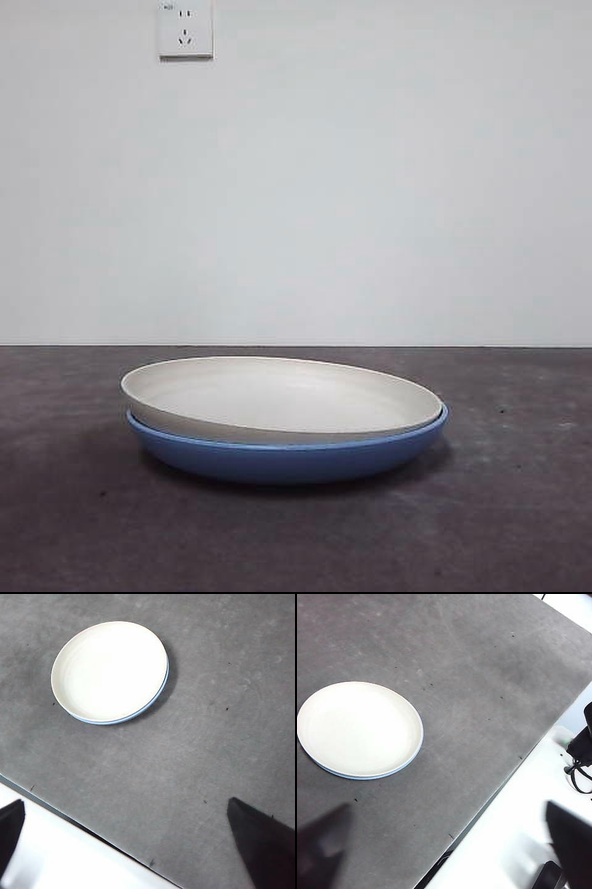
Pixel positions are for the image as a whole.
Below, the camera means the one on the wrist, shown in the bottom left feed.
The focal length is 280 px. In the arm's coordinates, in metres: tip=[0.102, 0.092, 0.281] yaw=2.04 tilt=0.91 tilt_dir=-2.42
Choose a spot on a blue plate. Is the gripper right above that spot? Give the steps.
Blue plate: at (154, 699)
Spot straight below the gripper: (187, 862)
Error right in the image ≈ -0.026 m
Error up in the image ≈ 0.238 m
Image right, in the arm's axes = (cos(yaw), sin(yaw)) = (cos(2.04), sin(2.04)) = (-0.452, 0.892)
Image up, in the arm's axes = (-sin(yaw), cos(yaw)) = (-0.892, -0.452)
Move = error right * image right + error up * image up = -0.026 * (-0.452, 0.892) + 0.238 * (-0.892, -0.452) = (-0.201, -0.131) m
Target = tip + move = (0.102, 0.092) + (-0.201, -0.131) = (-0.099, -0.039) m
Distance to move = sqrt((-0.201)^2 + (-0.131)^2) = 0.240 m
Lined up (within 0.02 m)? 0.240 >= 0.02, so no
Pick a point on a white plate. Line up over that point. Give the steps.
White plate: at (108, 670)
Spot straight below the gripper: (187, 862)
Error right in the image ≈ -0.107 m
Error up in the image ≈ 0.317 m
Image right, in the arm's axes = (cos(yaw), sin(yaw)) = (cos(2.04), sin(2.04)) = (-0.452, 0.892)
Image up, in the arm's axes = (-sin(yaw), cos(yaw)) = (-0.892, -0.452)
Move = error right * image right + error up * image up = -0.107 * (-0.452, 0.892) + 0.317 * (-0.892, -0.452) = (-0.234, -0.239) m
Target = tip + move = (0.102, 0.092) + (-0.234, -0.239) = (-0.132, -0.147) m
Distance to move = sqrt((-0.234)^2 + (-0.239)^2) = 0.334 m
Lined up to begin with (within 0.02 m)? 0.334 >= 0.02, so no
